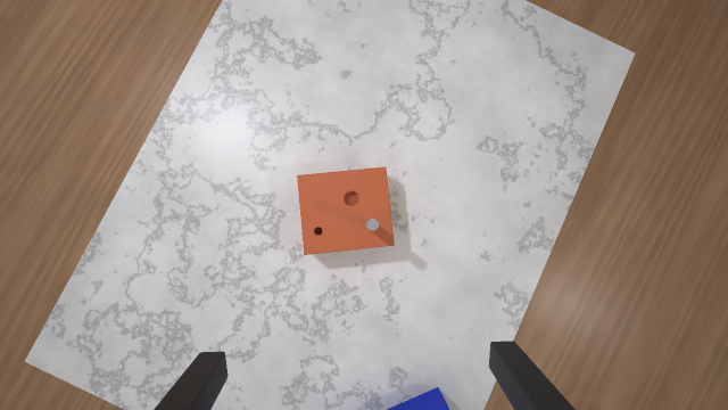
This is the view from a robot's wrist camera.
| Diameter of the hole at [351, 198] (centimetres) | 1.2 |
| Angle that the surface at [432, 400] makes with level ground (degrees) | 90 |
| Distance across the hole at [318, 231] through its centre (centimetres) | 0.6 |
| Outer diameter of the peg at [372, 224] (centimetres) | 0.8 |
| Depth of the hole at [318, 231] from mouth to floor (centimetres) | 1.1 |
